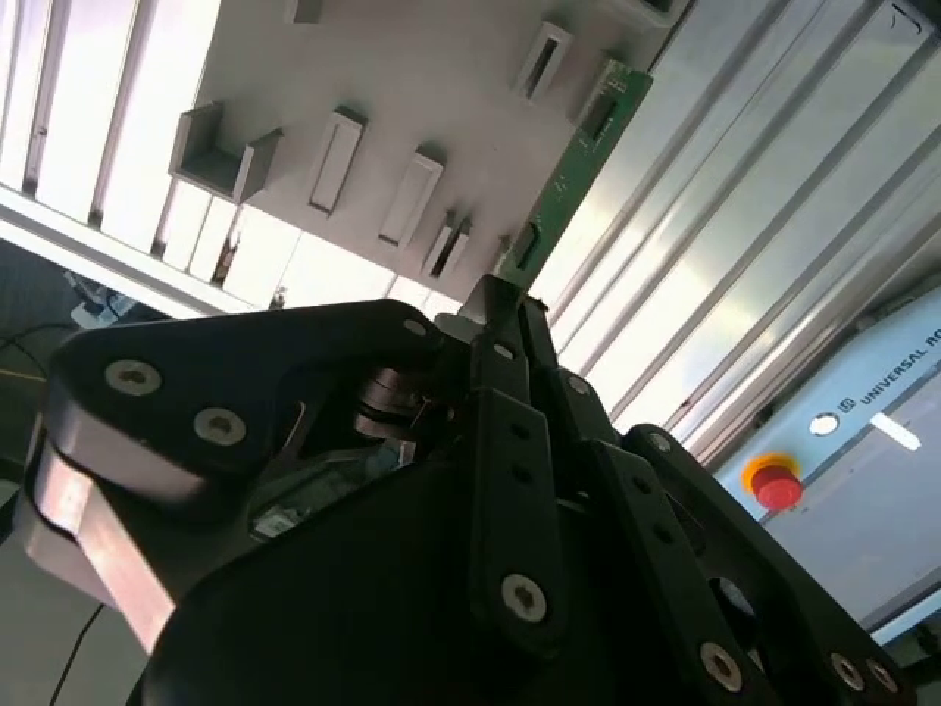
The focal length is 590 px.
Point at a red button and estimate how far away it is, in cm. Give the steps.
Location: (780, 491)
Edge pixels: (766, 466), (787, 508)
Size in pixels = √((787 − 766)² + (508 − 466)²) = 47 px
Real size ≈ 3.0 cm
Distance = focal length × real size / size in pixels = 590 × 3.0 / 47 = 37.7 cm
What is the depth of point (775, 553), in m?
0.101
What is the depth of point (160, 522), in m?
0.070
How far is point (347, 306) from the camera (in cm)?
11.2
